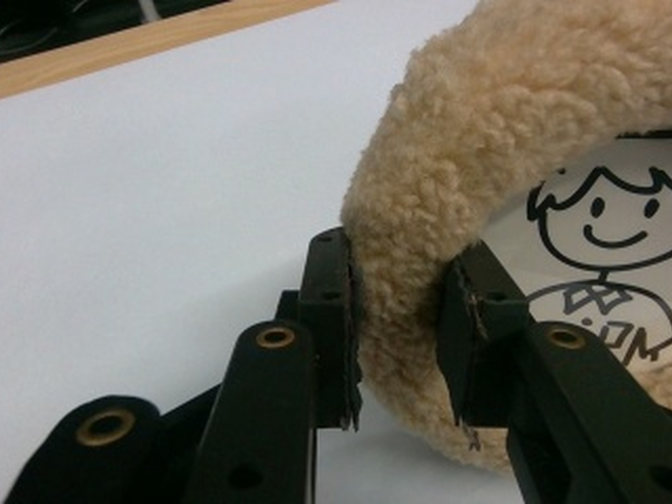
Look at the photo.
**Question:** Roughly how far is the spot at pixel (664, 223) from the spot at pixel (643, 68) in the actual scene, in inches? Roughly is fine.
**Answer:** Somewhere around 2 inches.

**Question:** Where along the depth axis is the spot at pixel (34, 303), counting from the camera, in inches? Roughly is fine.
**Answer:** Roughly 8 inches.

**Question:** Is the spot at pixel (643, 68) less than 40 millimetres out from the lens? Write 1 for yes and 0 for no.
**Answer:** 0

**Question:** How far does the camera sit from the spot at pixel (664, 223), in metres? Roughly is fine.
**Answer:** 0.11 metres or so.

